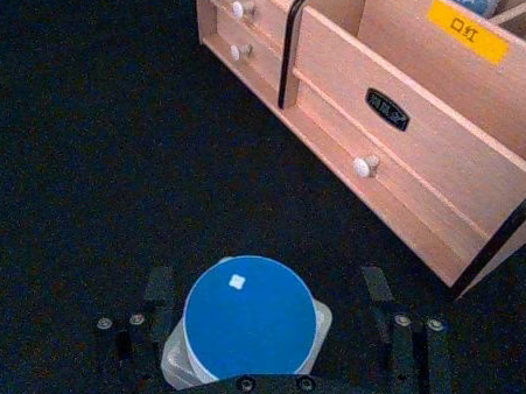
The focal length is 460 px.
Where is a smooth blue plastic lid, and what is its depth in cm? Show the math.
Position in the image: (251, 319)
Endpoints: (185, 321), (314, 311)
Apparent span = √((314 - 185)² + (321 - 311)²) = 129 px
Physical span ≈ 5.1 cm
Distance = focal length × physical span / apparent span = 460 × 5.1 / 129 = 18.2 cm
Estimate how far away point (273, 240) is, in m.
0.27
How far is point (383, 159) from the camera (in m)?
0.27
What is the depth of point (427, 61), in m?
0.28
